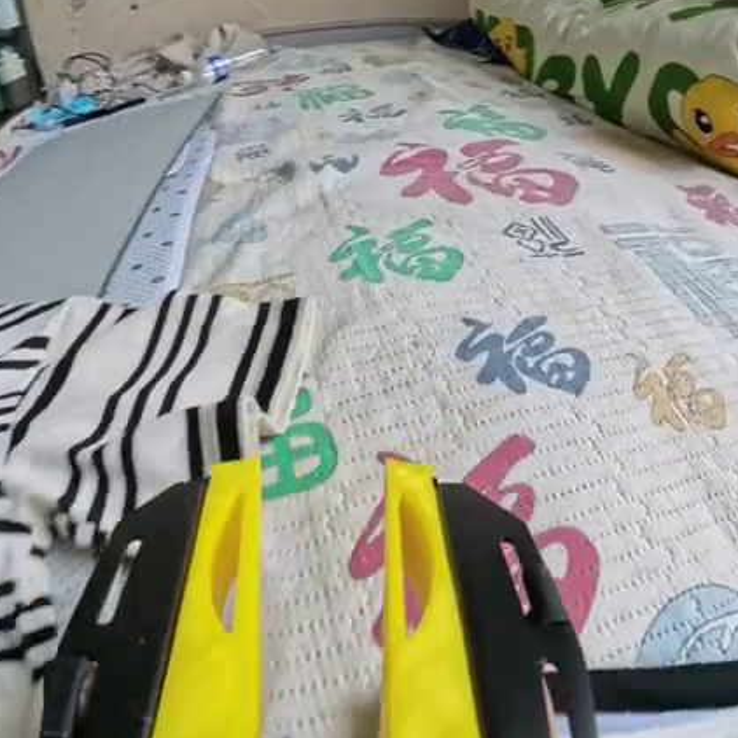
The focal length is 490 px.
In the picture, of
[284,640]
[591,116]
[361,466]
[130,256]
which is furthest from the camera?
[591,116]

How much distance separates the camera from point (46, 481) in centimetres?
29.3

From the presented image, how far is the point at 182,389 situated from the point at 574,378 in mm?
292

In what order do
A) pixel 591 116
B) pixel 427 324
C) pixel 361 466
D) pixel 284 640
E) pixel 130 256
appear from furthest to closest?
pixel 591 116 → pixel 130 256 → pixel 427 324 → pixel 361 466 → pixel 284 640

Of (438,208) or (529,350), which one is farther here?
(438,208)

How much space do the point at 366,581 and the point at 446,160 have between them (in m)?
0.598

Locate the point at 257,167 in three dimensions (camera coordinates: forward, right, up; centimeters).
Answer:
(70.9, -15.8, 30.6)

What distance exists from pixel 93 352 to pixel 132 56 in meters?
1.524

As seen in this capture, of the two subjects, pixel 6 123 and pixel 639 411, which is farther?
pixel 6 123

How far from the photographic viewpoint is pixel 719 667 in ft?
0.628

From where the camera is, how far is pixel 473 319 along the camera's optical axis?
40.2 cm

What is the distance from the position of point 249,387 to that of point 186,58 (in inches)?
58.19

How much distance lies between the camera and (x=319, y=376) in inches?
14.25

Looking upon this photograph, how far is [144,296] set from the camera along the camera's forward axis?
45.0cm

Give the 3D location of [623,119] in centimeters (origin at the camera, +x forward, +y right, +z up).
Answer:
(86.3, 49.7, 50.5)

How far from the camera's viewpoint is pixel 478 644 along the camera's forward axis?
68 mm

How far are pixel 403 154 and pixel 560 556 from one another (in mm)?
596

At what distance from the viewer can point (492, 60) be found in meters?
1.313

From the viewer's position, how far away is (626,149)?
0.765 metres

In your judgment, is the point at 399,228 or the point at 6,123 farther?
the point at 6,123

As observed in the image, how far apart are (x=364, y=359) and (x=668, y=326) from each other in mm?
272

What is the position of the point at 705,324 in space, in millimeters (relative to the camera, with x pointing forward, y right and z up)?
(404, 309, 54)

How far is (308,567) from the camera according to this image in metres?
0.254
